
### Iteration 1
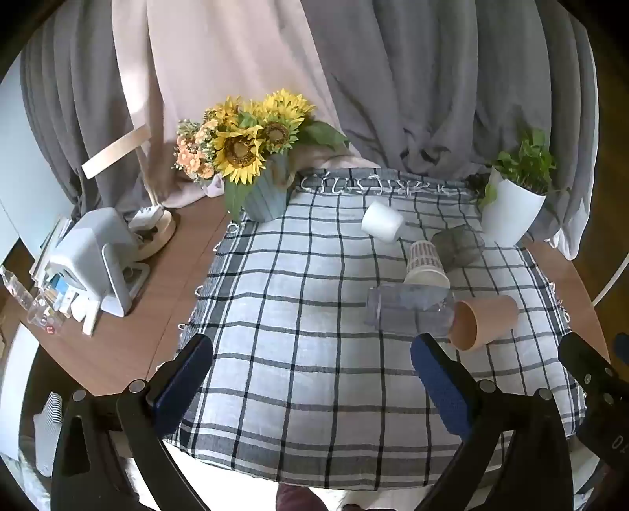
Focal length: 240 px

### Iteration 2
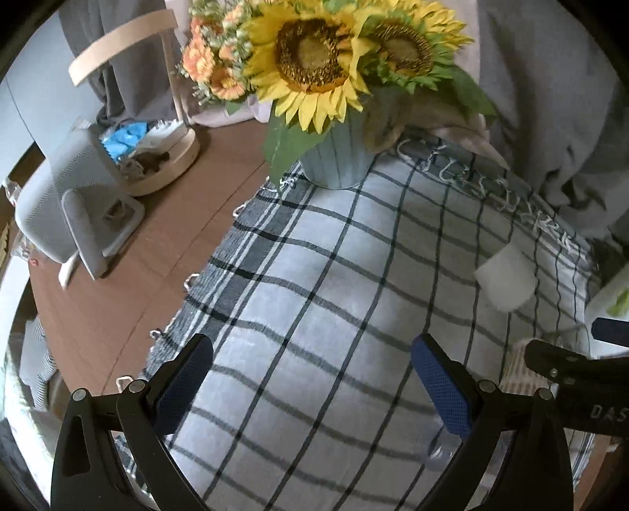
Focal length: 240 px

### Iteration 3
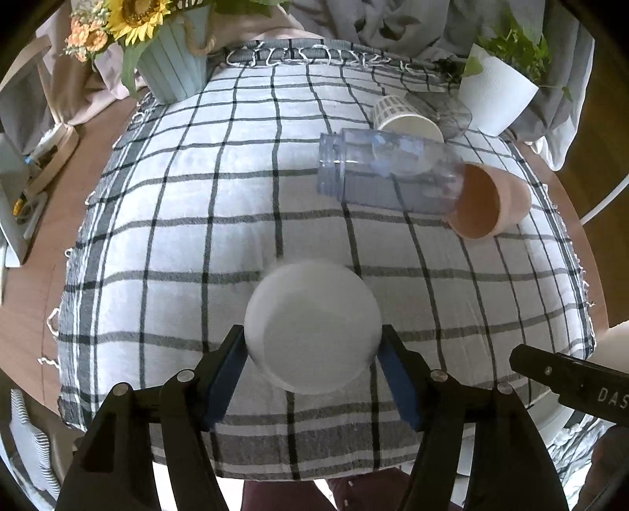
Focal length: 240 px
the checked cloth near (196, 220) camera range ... 0.195 m
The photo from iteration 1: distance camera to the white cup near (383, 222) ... 0.413 m
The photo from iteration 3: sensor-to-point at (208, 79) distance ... 0.311 m
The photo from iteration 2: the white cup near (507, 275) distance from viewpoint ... 0.191 m
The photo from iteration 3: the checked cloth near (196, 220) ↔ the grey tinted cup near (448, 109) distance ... 0.326 m
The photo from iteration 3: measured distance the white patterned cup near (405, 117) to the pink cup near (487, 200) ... 0.103 m
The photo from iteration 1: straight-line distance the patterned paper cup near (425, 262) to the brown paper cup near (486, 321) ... 0.125 m
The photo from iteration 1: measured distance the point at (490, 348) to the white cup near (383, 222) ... 0.284 m
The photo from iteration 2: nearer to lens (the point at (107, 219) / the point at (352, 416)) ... the point at (352, 416)
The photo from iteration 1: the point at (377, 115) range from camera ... 0.432 m
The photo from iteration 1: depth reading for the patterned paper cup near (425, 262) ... 0.325 m
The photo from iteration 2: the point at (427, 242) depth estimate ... 0.272 m
